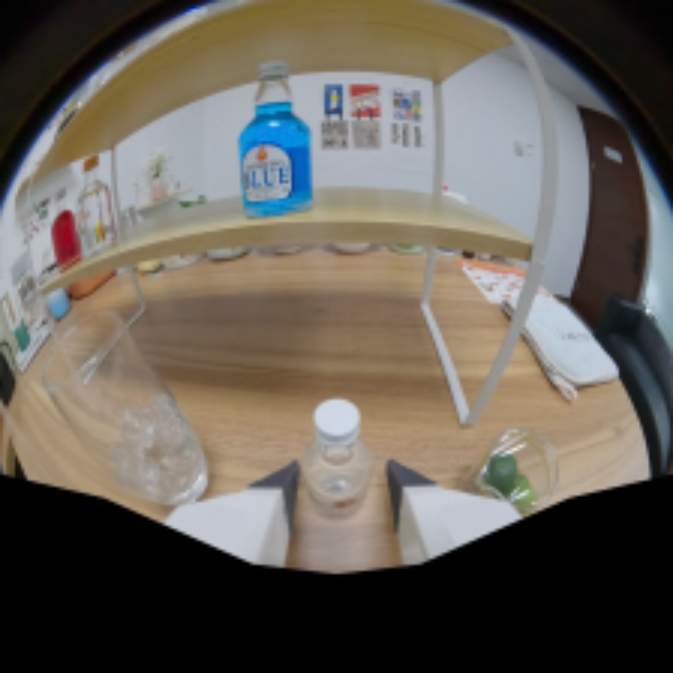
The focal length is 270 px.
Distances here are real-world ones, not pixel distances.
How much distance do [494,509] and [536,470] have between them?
0.300ft

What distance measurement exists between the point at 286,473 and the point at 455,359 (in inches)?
8.68

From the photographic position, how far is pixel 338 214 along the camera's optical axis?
0.12 metres

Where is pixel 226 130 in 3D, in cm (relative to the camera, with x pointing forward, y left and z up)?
(136.6, 83.4, 158.0)

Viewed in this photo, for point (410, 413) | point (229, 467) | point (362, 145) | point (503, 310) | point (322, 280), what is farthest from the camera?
point (362, 145)

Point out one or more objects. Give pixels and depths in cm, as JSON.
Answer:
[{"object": "small white-capped bottle", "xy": [334, 455], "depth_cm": 10.3}, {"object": "wooden table", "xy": [301, 353], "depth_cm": 28.3}]

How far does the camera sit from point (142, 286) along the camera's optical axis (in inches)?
18.50

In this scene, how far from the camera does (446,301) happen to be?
0.37 metres

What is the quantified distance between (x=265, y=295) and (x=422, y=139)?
1.81m

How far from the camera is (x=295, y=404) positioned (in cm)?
22.7

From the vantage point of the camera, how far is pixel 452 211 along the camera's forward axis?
0.486 feet

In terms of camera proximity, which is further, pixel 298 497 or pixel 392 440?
pixel 392 440

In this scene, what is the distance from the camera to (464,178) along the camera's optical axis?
151.3 centimetres

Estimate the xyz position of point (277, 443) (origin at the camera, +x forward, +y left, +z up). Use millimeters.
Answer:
(194, 47, -83)

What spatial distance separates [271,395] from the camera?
0.23 meters

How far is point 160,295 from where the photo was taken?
42.0 centimetres

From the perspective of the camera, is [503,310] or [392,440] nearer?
[392,440]

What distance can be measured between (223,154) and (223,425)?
2.11 metres
